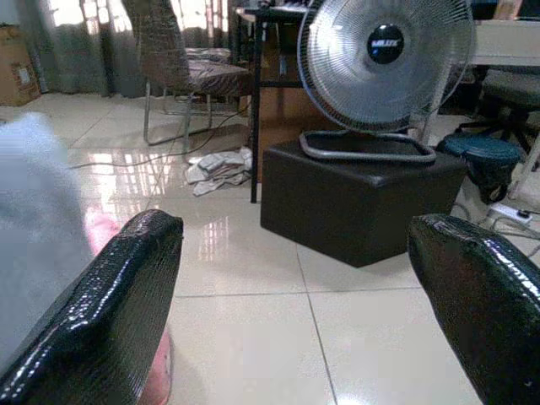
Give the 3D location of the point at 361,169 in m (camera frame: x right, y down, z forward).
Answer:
(0.259, -0.090, 0.959)

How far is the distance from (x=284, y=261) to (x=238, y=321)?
0.260 meters

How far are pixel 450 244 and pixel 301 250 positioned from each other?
106.4 centimetres

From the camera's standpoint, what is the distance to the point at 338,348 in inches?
32.79

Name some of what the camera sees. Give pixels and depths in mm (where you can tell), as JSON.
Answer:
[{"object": "crumpled cloth", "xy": [218, 166], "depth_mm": 1453}, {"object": "black box", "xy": [363, 194], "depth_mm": 940}, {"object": "round wire-caged fan", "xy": [384, 59]}]

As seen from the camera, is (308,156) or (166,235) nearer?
(166,235)

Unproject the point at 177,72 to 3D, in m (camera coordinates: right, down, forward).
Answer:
(-0.385, -0.548, 1.468)

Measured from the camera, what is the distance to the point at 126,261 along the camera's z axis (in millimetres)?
68

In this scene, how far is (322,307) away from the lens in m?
0.932

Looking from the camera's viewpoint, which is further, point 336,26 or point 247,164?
point 247,164

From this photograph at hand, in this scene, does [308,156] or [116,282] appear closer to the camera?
[116,282]

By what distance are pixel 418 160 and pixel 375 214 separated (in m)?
0.205

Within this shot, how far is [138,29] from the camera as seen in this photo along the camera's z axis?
4.780ft

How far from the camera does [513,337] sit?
0.064 meters

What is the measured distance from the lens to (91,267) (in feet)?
0.218

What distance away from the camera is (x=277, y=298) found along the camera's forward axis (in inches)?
37.63

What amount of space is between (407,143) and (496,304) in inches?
45.42

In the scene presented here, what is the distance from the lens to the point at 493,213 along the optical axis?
132.1cm
